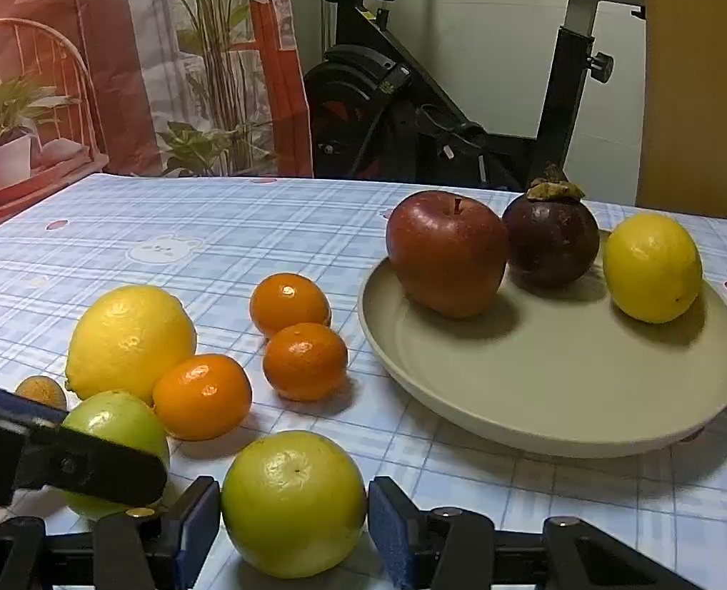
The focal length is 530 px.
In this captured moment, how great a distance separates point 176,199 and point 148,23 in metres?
0.66

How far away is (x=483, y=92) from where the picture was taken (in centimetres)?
131.6

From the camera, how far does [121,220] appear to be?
0.47 meters

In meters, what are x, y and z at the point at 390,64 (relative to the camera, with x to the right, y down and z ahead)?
(0.073, -0.527, 1.141)

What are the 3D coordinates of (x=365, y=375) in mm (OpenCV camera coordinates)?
(1, 37, 245)

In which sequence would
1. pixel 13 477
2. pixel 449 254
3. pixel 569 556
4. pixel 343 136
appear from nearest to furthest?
pixel 569 556 → pixel 13 477 → pixel 449 254 → pixel 343 136

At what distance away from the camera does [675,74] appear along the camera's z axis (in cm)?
46.0

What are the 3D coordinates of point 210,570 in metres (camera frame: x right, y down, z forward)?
(-0.050, 0.092, 0.157)

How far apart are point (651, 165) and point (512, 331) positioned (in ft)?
1.33

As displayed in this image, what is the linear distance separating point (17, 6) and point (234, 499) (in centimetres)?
102.1

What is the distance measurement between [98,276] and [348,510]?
31.5 cm

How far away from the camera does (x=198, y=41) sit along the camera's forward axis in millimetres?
1004

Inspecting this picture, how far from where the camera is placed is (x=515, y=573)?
84mm

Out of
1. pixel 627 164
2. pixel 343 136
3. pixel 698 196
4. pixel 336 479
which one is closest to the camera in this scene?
pixel 336 479

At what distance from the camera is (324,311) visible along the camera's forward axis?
255 mm

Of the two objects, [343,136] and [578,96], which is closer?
[578,96]

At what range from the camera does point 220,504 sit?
127 millimetres

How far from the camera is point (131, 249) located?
0.40 metres

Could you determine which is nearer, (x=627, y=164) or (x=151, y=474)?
(x=151, y=474)

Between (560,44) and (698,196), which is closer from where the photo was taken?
(698,196)

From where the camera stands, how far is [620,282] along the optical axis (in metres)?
0.25

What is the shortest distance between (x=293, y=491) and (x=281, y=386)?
0.327 ft
